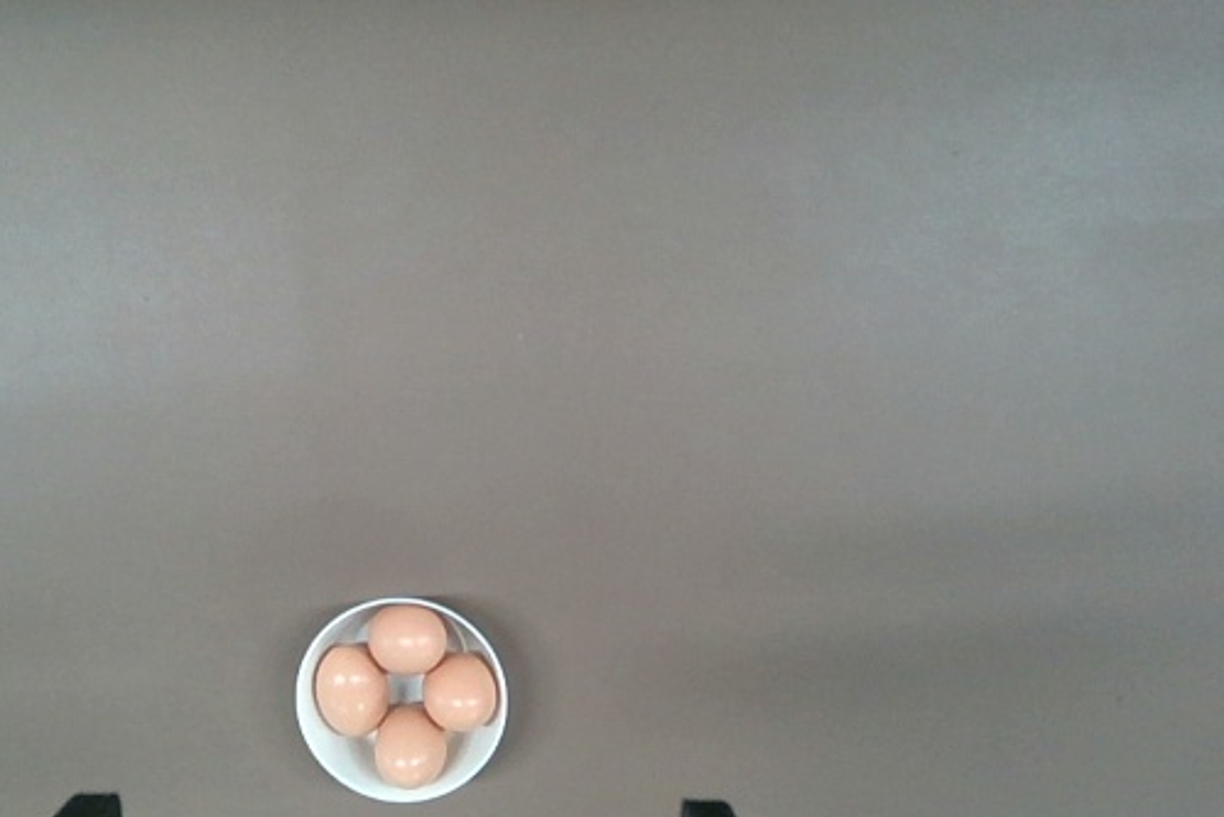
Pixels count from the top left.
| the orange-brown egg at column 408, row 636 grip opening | 0.043 metres |
